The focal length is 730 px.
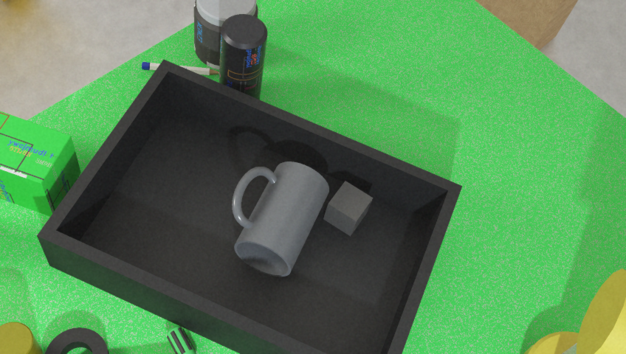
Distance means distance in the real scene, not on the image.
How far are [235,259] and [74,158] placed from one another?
214 millimetres

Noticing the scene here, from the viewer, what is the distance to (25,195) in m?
0.80

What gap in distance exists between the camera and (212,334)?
0.76 metres

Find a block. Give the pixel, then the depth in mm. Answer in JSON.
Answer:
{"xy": [348, 208], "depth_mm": 837}

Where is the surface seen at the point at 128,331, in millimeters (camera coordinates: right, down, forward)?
(-194, 163, 772)

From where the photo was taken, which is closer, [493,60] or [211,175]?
[211,175]

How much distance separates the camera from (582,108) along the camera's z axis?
101.6 centimetres

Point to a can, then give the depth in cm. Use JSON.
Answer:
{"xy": [243, 54], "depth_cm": 82.9}

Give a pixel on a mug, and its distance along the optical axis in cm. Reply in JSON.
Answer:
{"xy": [278, 216], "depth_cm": 78.6}

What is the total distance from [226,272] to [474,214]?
31.4 centimetres

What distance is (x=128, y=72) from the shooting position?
94.4cm

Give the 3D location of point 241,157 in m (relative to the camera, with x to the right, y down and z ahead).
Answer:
(-0.087, -0.024, 0.898)

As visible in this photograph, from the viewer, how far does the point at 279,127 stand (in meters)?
0.86

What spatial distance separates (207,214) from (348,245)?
0.17 metres

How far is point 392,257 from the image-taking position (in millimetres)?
856

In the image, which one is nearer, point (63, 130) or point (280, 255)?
point (280, 255)

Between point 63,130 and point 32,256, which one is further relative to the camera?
point 63,130

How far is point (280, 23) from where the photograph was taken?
1022mm

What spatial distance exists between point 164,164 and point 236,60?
0.15 m

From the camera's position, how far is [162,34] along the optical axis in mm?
2190
